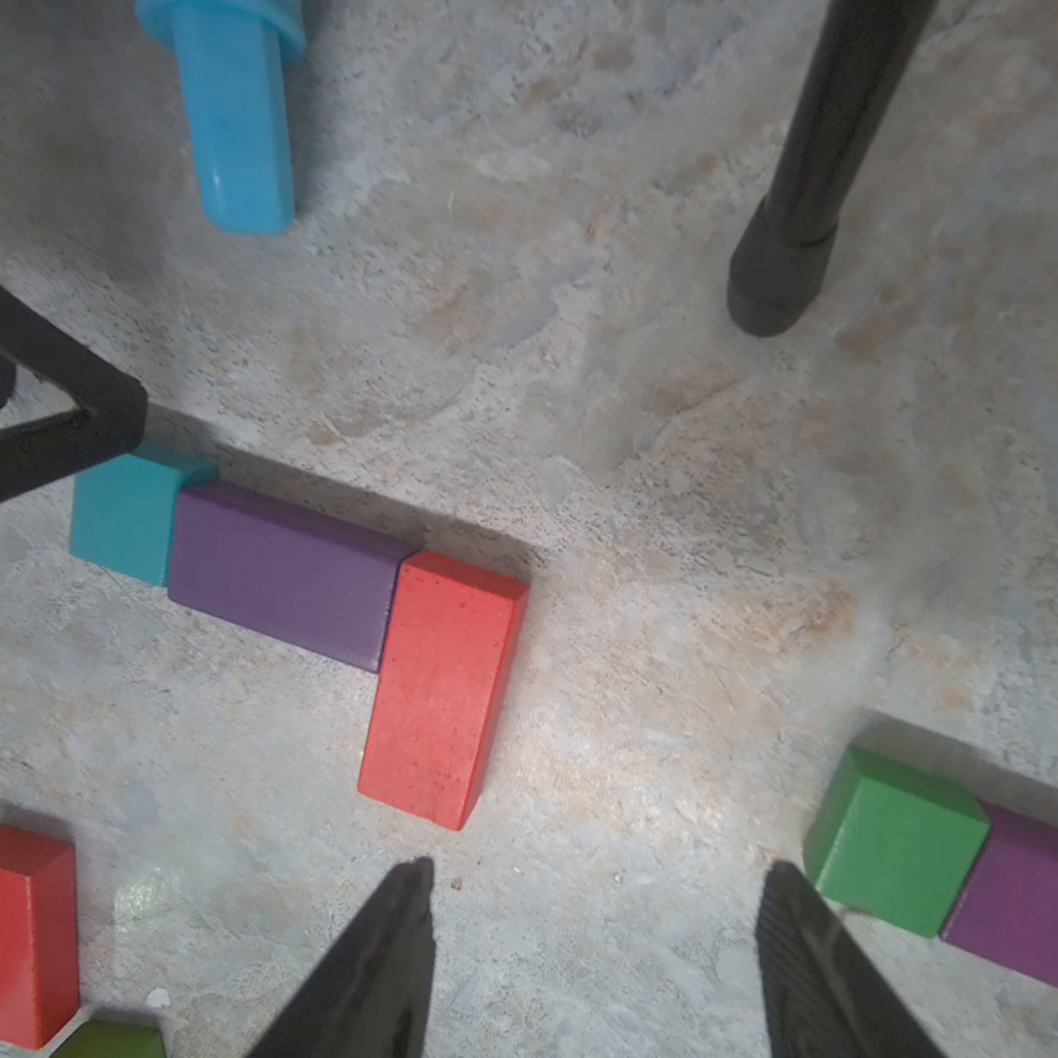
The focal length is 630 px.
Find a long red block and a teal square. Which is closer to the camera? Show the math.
Long red block: pixel (10, 868), depth ≈ 19.2 cm
Teal square: pixel (122, 523), depth ≈ 16.3 cm
Compare the depths: 16.3 < 19.2
Closer: teal square
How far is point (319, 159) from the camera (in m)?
0.15
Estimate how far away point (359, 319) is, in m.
0.16
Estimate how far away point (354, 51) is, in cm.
15.0
